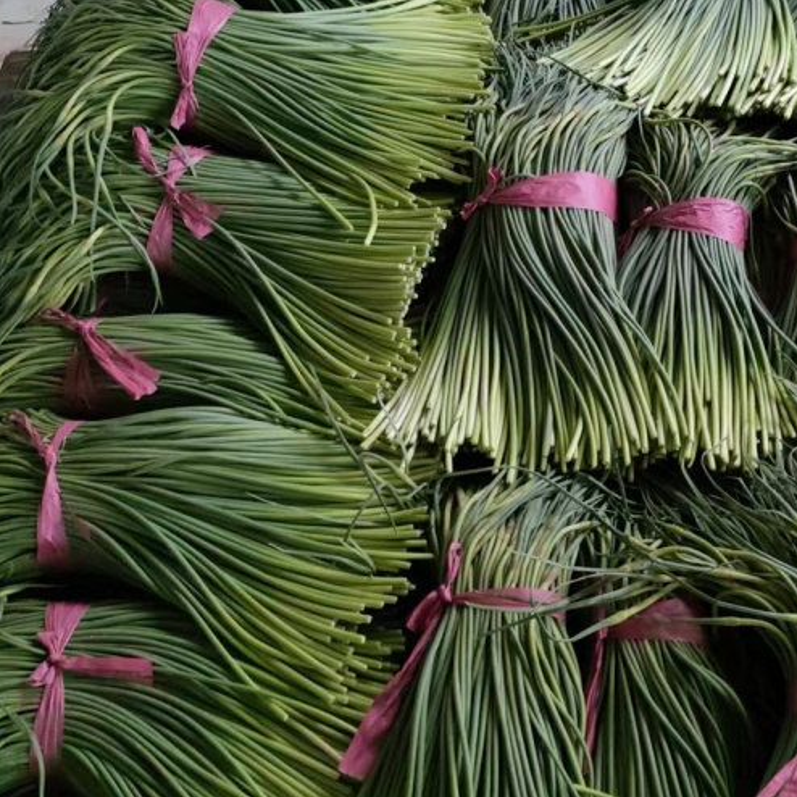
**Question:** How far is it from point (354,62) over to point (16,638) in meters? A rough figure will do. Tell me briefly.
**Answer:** Around 0.5 m.

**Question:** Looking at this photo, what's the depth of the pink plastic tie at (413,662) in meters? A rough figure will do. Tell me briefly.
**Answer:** About 1.2 m from the camera.

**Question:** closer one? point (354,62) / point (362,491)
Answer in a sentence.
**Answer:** It looks like point (362,491) is nearer.

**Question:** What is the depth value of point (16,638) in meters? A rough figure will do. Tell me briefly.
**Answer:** Somewhere near 1.1 m.

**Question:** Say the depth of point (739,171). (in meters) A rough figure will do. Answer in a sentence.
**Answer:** I'd say 1.4 m.

